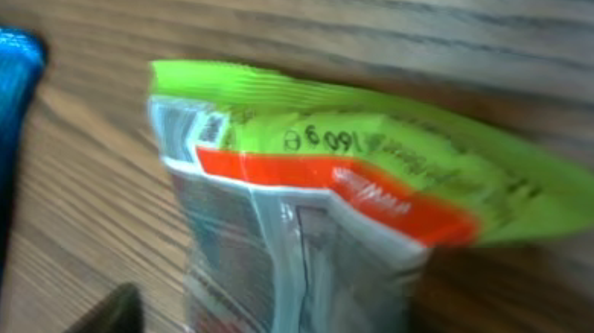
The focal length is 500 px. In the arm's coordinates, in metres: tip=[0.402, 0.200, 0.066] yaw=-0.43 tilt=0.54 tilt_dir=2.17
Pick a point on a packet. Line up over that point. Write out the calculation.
Packet: pixel (332, 209)
Going straight down, the gripper lands at: (356, 205)
Offset right in the image ≈ 0.005 m (measured in the arm's xy plane; from this camera angle, the point appears left of the landing spot)
Offset up in the image ≈ 0.011 m
Image right, in the arm's axes = (cos(yaw), sin(yaw)) = (cos(-0.43), sin(-0.43)) = (0.909, -0.417)
Image up, in the arm's axes = (-sin(yaw), cos(yaw)) = (0.417, 0.909)
Move = offset right × image right + offset up × image up = 0.005 × (0.909, -0.417) + 0.011 × (0.417, 0.909) = (0.009, 0.008) m
Target = tip + move = (0.402, 0.200) + (0.009, 0.008) = (0.411, 0.208) m
Distance to move = √(0.009² + 0.008²) = 0.012 m
Lined up to begin with (within 0.02 m)? 0.012 < 0.02, so yes
